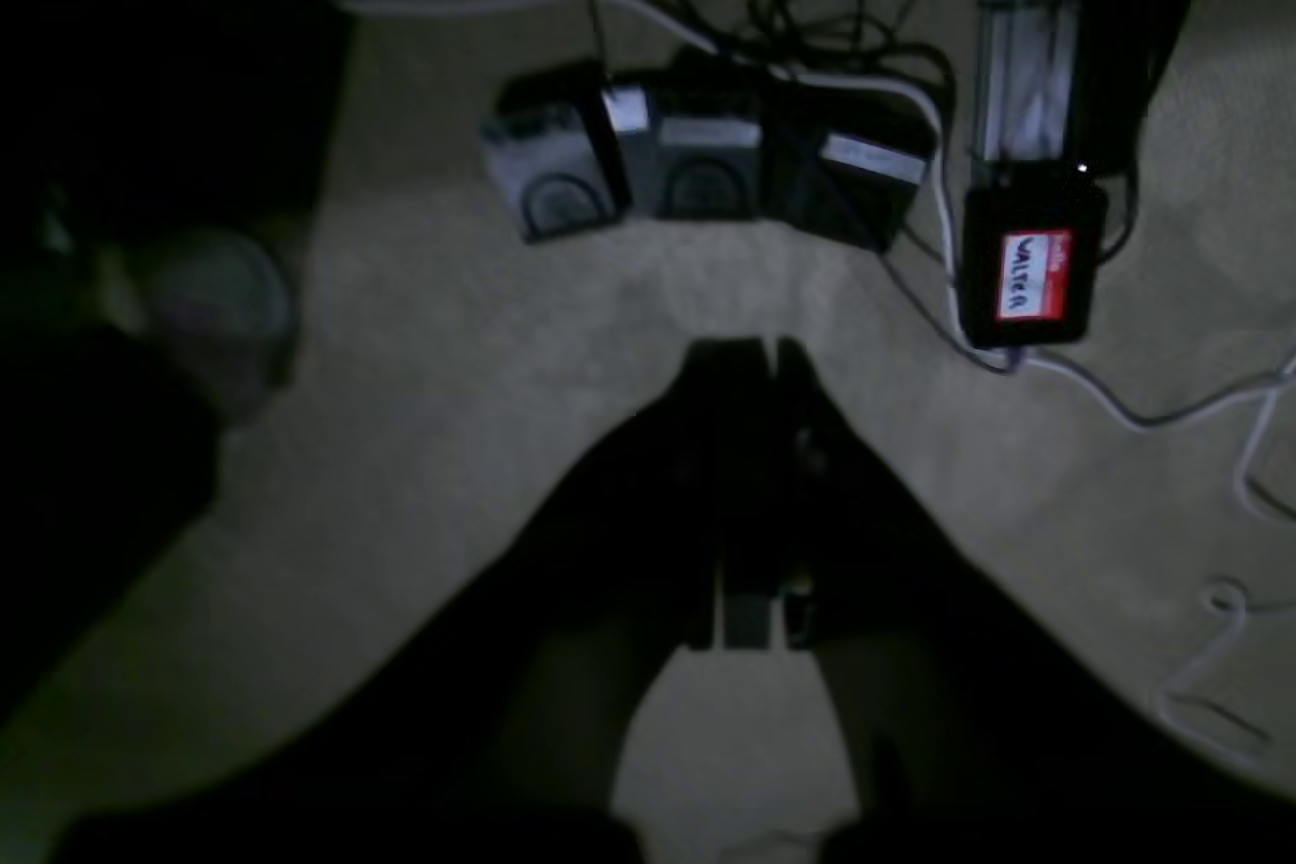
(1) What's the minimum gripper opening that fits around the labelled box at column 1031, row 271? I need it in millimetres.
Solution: 105 millimetres
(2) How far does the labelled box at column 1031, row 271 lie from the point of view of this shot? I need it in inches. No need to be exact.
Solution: 23 inches
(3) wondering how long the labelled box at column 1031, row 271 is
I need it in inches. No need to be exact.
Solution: 6 inches
